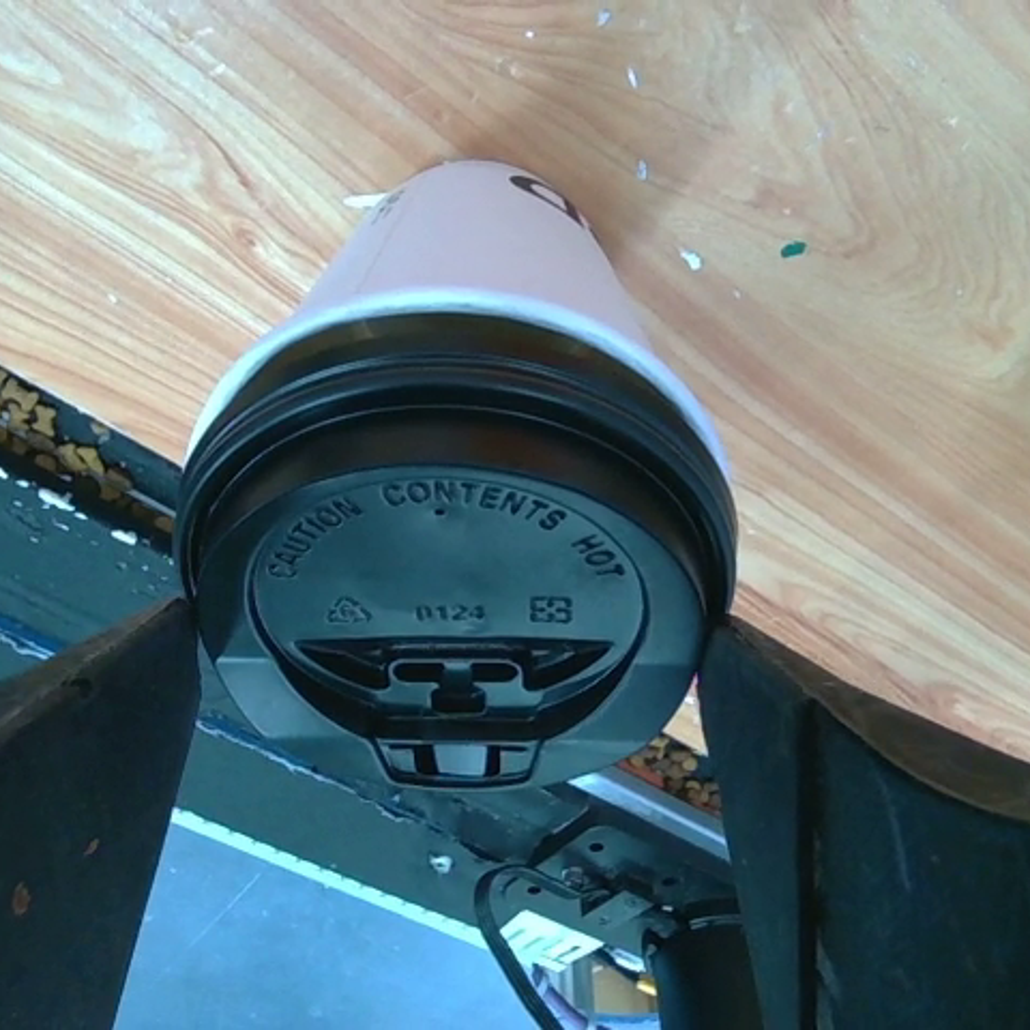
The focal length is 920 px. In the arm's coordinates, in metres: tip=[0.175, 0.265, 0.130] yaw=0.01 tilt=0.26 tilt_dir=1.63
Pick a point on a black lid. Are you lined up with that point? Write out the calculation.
Black lid: pixel (440, 580)
Where the gripper would land: (445, 621)
Error right in the image ≈ 0.001 m
Error up in the image ≈ 0.019 m
Image right, in the arm's axes = (cos(yaw), sin(yaw)) = (cos(0.01), sin(0.01)) = (1.000, 0.010)
Image up, in the arm's axes = (-sin(yaw), cos(yaw)) = (-0.010, 1.000)
Move = error right · image right + error up · image up = 0.001 · (1.000, 0.010) + 0.019 · (-0.010, 1.000) = (0.001, 0.019) m
Goal = tip + move = (0.175, 0.265) + (0.001, 0.019) = (0.176, 0.284) m
Distance to move = √(0.001² + 0.019²) = 0.019 m
Lined up (within 0.02 m)? 0.019 < 0.02, so yes
